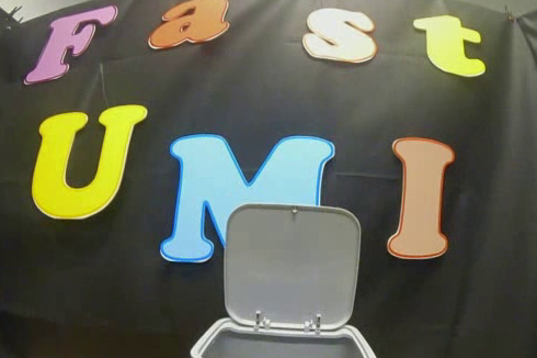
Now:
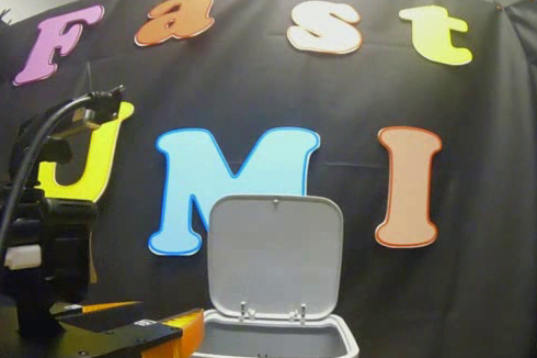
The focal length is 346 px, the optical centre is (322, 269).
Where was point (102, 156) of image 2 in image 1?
[114, 160]
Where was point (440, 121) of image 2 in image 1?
[452, 132]
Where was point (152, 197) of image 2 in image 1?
[165, 203]
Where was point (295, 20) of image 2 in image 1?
[310, 27]
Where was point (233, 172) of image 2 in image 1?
[247, 180]
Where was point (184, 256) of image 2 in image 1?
[196, 263]
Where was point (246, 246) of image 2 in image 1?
[262, 255]
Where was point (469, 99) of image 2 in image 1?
[481, 110]
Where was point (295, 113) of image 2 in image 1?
[310, 122]
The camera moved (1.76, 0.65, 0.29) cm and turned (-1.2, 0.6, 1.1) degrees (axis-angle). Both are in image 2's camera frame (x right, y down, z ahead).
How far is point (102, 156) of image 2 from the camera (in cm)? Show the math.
In image 1: (114, 160)
Lens distortion: too large to triangulate
Estimated depth ≈ 60.7 cm
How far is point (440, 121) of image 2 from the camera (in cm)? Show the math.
In image 1: (452, 132)
Lens distortion: too large to triangulate
Estimated depth ≈ 71.0 cm
